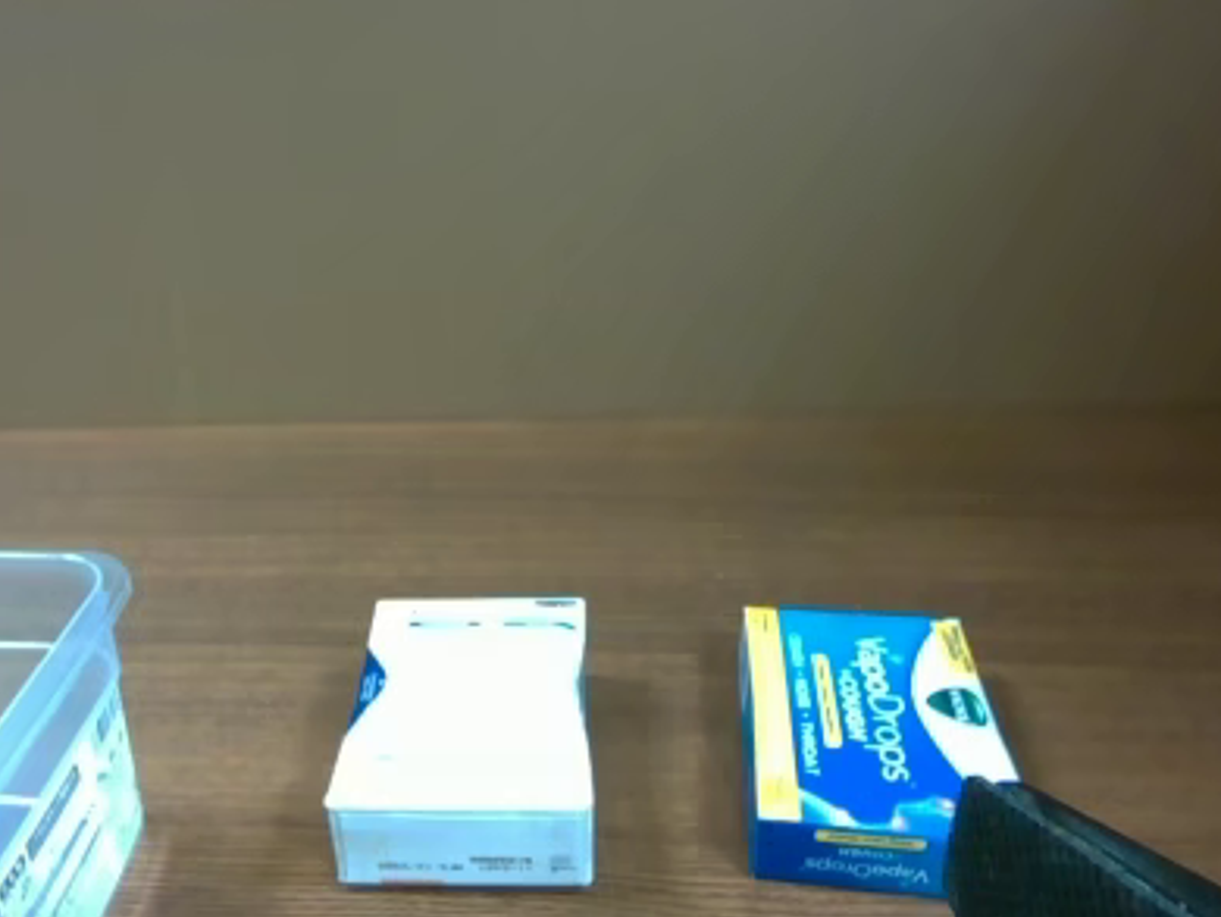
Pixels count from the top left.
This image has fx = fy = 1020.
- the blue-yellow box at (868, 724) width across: 3.2in
